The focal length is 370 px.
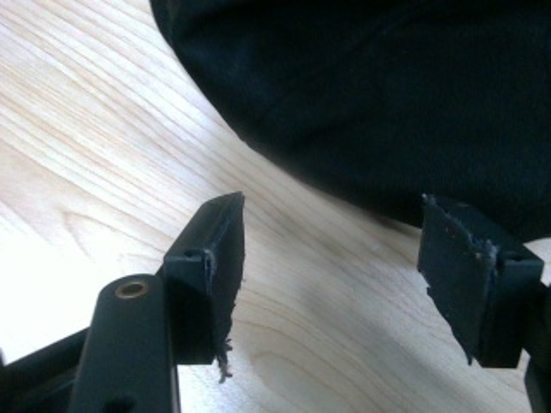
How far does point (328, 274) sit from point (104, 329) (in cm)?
10.5

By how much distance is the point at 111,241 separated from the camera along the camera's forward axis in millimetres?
158

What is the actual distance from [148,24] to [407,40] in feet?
0.441

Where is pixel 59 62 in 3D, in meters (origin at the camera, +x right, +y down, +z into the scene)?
(-0.107, -0.071, 0.190)

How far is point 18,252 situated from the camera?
157mm

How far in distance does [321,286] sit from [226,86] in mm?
84

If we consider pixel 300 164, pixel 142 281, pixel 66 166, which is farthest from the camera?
pixel 66 166

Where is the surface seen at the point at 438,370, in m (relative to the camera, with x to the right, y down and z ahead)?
(0.062, 0.063, 0.139)

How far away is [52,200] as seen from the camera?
16.4 centimetres

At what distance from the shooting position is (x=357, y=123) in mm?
122

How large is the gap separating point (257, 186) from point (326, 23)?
0.233ft

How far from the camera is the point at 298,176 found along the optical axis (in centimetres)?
12.7

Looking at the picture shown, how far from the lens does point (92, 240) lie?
0.158m

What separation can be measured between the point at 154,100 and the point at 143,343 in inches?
5.84

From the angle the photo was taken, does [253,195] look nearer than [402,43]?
No

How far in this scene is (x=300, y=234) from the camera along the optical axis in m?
0.158

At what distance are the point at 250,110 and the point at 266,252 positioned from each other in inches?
2.42

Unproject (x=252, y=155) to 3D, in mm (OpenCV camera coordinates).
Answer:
(-10, -23, 170)

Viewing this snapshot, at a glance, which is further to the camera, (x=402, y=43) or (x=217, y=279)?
(x=402, y=43)

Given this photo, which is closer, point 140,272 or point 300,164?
point 300,164

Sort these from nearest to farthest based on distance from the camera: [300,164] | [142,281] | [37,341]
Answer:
[142,281]
[300,164]
[37,341]

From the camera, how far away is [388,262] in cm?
15.3

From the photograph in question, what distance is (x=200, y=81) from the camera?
123 mm
